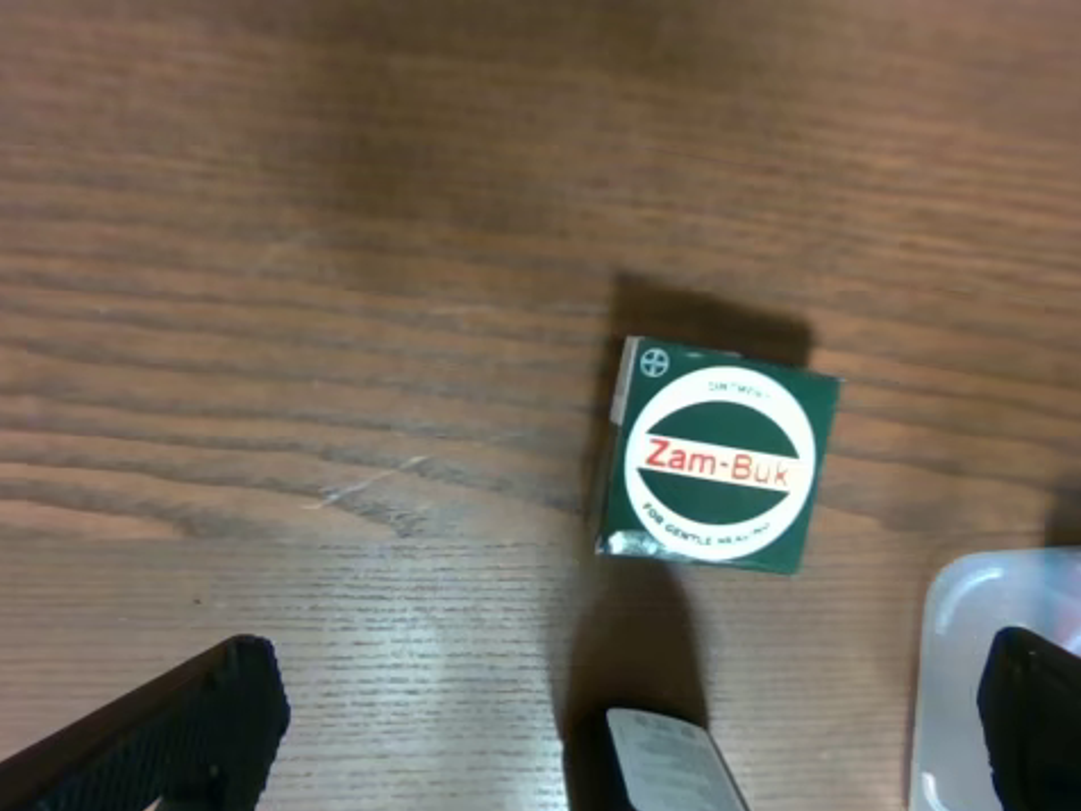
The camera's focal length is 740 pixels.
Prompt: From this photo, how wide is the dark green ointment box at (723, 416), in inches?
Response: 2.4in

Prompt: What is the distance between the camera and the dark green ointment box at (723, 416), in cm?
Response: 20.7cm

